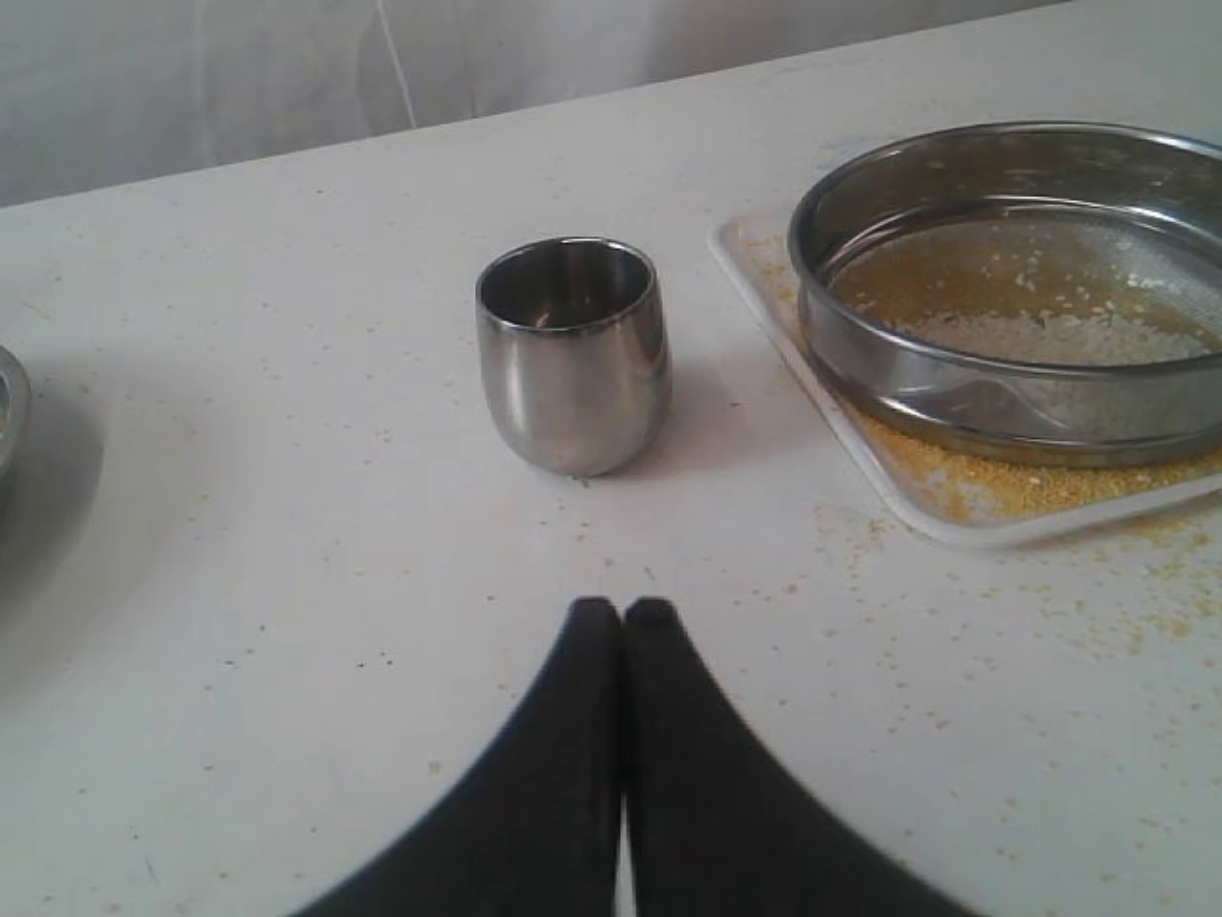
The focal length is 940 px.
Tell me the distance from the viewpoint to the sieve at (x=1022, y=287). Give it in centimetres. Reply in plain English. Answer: Close to 44.1 cm.
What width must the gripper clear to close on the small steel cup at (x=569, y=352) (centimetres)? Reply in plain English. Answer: 6.9 cm, roughly.
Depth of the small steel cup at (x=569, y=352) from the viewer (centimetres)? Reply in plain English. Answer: Looks like 32.1 cm.
